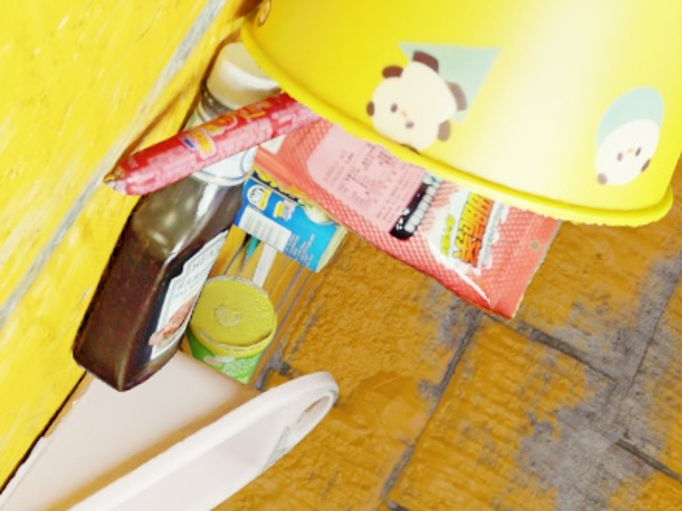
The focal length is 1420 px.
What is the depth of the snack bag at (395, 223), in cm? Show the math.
Endpoints: (264, 144), (536, 272)
True size ≈ 19.2 cm
Size in the image = √((536 - 264)² + (272 - 144)²) = 301 px
Depth = focal length × true size / size in the image = 1420 × 19.2 / 301 = 90.6 cm
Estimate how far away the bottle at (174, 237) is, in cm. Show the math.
Endpoints: (251, 58), (108, 384)
True size ≈ 18.3 cm
Size in the image = √((251 - 108)² + (384 - 58)²) = 356 px
Depth = focal length × true size / size in the image = 1420 × 18.3 / 356 = 73.0 cm
